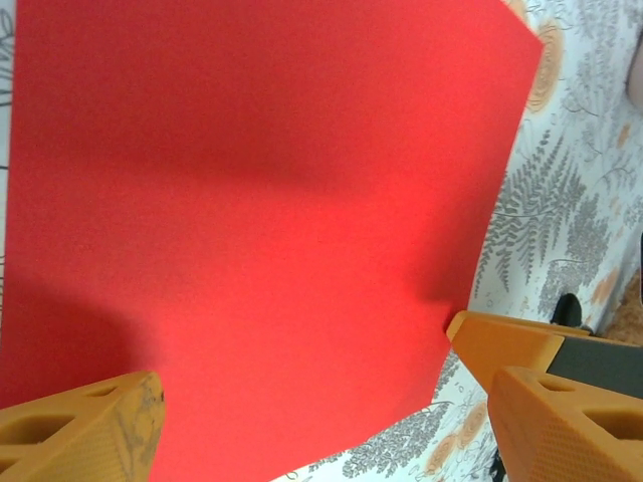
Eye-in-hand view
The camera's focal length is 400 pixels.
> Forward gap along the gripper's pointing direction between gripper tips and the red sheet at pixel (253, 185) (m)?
Around 0.033 m
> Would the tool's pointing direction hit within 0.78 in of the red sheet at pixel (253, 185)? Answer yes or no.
No
